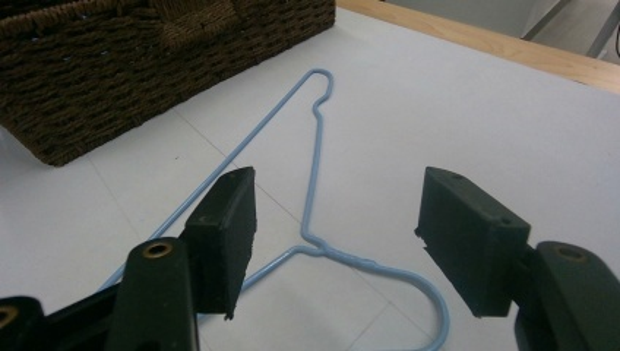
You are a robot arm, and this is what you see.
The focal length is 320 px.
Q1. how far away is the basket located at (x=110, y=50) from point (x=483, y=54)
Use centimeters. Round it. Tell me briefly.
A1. 38 cm or so.

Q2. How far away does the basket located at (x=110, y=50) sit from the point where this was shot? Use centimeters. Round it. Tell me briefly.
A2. Roughly 27 cm.

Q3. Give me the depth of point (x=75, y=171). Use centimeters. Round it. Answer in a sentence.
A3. Its depth is about 28 cm.

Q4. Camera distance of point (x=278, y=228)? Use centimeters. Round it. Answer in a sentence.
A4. It's about 23 cm away.

